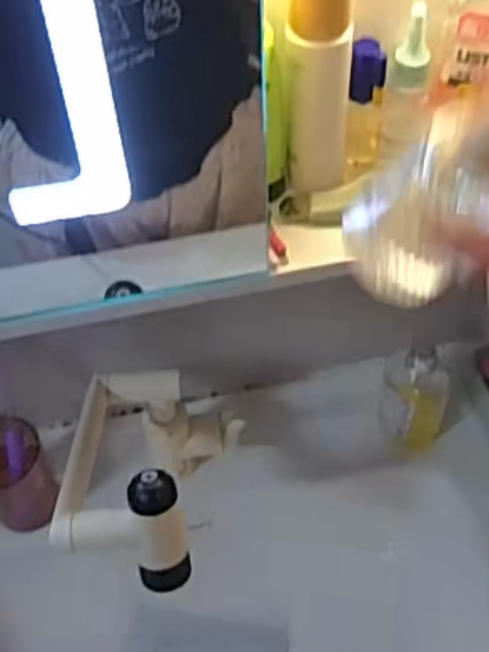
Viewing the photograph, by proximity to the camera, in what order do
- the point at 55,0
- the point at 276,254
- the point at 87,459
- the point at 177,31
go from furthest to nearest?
1. the point at 177,31
2. the point at 87,459
3. the point at 276,254
4. the point at 55,0

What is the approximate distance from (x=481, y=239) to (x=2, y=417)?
1.873 feet

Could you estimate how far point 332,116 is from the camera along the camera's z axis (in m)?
0.515

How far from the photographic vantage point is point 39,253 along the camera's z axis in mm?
1047

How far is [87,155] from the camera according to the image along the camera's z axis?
0.422 meters

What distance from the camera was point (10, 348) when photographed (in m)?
0.732

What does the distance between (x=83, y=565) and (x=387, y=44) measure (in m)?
0.582

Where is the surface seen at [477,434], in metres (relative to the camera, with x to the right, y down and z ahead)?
(0.238, 0.110, 0.842)

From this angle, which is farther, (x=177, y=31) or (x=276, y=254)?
(x=177, y=31)

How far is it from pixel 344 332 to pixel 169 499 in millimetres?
456

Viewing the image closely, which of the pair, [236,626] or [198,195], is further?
[198,195]

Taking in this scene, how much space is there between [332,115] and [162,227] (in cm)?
52.4

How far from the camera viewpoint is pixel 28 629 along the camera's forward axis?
0.813 metres

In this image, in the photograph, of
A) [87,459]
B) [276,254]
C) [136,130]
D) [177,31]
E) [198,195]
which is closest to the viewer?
[276,254]

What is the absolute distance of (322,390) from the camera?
877mm

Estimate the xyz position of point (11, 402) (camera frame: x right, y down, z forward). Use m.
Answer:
(-0.208, 0.068, 0.740)

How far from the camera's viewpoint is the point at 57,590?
825mm

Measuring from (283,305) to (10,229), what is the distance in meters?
0.385

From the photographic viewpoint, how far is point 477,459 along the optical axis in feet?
2.764

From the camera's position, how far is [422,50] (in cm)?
51.3

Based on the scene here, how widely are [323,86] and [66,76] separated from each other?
18.0 cm

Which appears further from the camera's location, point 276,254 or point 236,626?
point 236,626

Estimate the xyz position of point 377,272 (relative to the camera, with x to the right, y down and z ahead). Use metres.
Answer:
(0.058, -0.023, 0.354)
